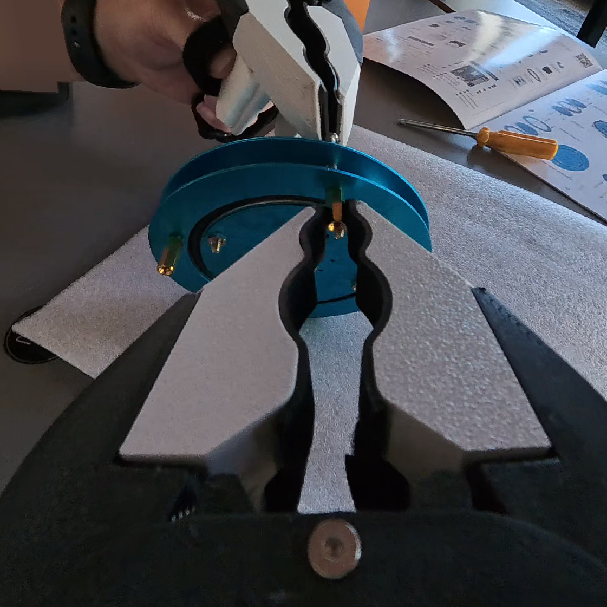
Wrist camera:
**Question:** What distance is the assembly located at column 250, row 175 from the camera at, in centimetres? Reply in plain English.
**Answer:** From where the picture was taken, the assembly located at column 250, row 175 is about 14cm away.

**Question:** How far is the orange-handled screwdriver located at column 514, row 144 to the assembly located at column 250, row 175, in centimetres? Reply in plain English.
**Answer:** The 3D distance between the orange-handled screwdriver located at column 514, row 144 and the assembly located at column 250, row 175 comes to 32cm.

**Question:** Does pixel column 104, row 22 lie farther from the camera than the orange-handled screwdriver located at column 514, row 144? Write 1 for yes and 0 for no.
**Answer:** 0

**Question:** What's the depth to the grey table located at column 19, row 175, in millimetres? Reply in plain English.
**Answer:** The grey table located at column 19, row 175 sits 301mm from the camera.

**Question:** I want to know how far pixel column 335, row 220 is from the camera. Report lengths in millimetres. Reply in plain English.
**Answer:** Pixel column 335, row 220 is at a depth of 142mm.

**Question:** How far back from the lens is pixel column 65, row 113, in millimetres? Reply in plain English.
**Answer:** The depth of pixel column 65, row 113 is 344mm.

